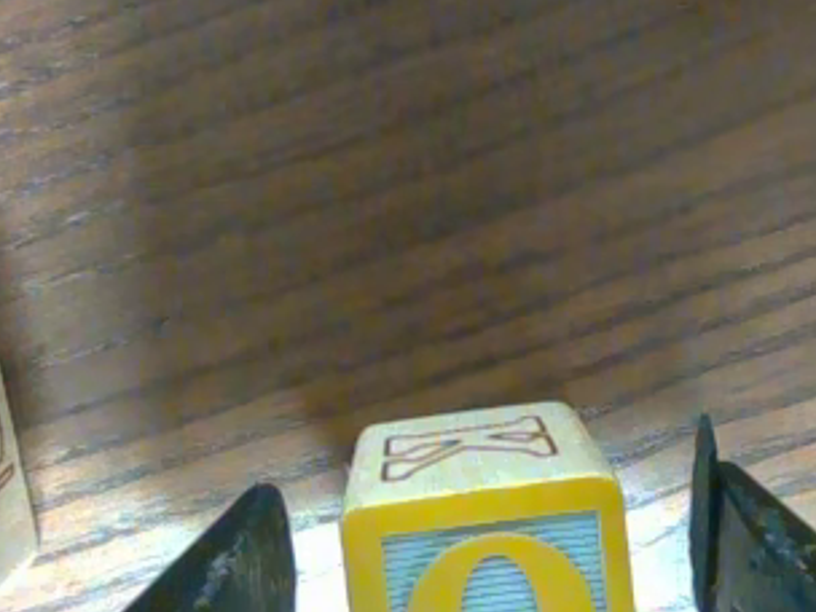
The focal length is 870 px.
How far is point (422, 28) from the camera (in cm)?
11.5
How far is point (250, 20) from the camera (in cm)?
11.4
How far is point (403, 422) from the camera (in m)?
0.12
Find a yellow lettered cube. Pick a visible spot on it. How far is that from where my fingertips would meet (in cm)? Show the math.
Where the fingertips would meet: at (472, 557), depth ≈ 9.5 cm
Yellow lettered cube: at (487, 508), depth ≈ 8.6 cm
Forward = object depth − fingertip depth = 8.6 − 9.5 = -0.9 cm
Right of the fingertips ≈ 0.2 cm
Down from the fingertips ≈ -0.8 cm
Total distance = √(forward² + right² + down²) = √((-0.9)² + 0.2² + (-0.8)²) = 1.2 cm
